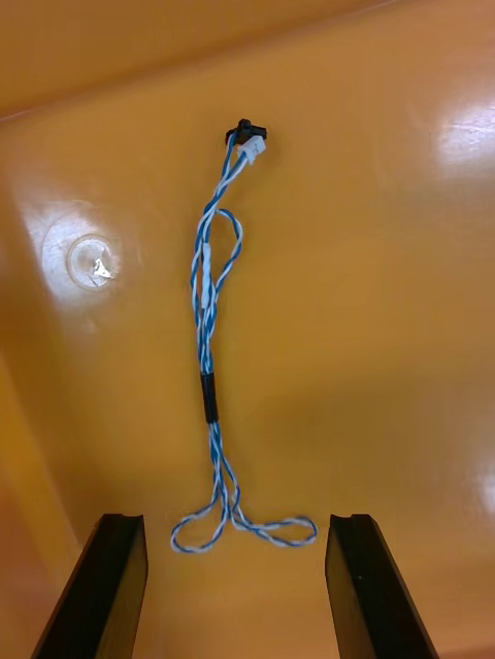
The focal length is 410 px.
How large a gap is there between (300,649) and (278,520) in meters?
0.069

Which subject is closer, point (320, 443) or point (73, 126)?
point (73, 126)

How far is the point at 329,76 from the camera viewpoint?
0.134 m

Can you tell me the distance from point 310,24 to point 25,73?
3.57 inches

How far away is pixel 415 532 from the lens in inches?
6.68

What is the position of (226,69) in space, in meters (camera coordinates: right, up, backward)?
(-0.004, 0.086, -0.134)

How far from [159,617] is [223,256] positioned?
163 mm

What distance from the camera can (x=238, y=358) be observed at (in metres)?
0.155

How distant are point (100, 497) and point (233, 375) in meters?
0.078

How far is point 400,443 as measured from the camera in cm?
16.1

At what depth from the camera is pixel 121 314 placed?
15.2 centimetres

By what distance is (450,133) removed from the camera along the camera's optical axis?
0.137 metres

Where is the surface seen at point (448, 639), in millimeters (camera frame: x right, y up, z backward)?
(94, -140, -181)

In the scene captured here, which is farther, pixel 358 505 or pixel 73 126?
pixel 358 505

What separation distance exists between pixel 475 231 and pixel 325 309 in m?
0.059

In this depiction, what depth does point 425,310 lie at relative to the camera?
150 mm

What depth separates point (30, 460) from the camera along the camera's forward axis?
0.161 metres

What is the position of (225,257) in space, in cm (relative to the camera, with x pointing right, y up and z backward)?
(-0.5, 2.6, -14.6)

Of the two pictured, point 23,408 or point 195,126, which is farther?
point 23,408

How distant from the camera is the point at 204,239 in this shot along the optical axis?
140mm

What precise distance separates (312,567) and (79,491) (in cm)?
10.5
